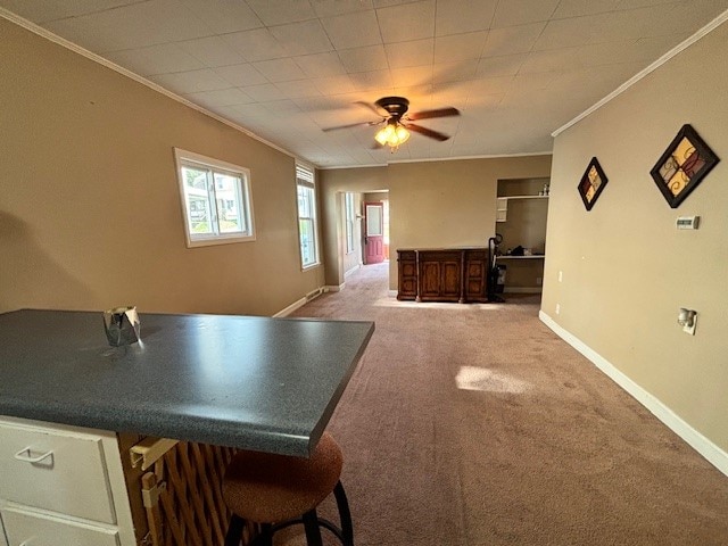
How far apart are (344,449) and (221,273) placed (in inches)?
85.8

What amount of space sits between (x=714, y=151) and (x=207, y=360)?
8.86ft

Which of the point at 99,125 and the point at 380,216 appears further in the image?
the point at 380,216

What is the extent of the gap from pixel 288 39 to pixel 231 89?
91 cm

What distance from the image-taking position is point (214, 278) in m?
3.08

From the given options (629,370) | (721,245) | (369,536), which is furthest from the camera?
(629,370)

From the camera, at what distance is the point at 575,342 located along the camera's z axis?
10.7 ft

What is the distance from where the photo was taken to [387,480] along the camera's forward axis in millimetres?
1612

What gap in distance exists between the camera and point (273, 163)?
4.31 meters

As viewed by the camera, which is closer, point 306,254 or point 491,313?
point 491,313

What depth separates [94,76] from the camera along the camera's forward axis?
1.98 meters

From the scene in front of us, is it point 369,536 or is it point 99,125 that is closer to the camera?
point 369,536

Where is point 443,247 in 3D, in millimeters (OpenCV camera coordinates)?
(1427, -462, 5586)

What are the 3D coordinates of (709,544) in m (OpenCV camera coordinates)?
(1.42, 1.11, 1.27)

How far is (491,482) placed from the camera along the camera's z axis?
158 centimetres

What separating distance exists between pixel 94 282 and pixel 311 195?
422 centimetres

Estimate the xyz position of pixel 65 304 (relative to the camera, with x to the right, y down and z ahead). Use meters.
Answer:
(-1.76, 0.18, 1.82)

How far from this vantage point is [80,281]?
1.90 m

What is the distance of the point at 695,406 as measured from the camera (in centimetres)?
181

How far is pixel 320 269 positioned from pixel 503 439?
4.68 metres

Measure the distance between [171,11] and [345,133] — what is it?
7.55 feet

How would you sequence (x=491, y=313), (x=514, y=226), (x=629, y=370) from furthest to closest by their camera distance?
(x=514, y=226)
(x=491, y=313)
(x=629, y=370)

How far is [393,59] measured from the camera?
206 centimetres
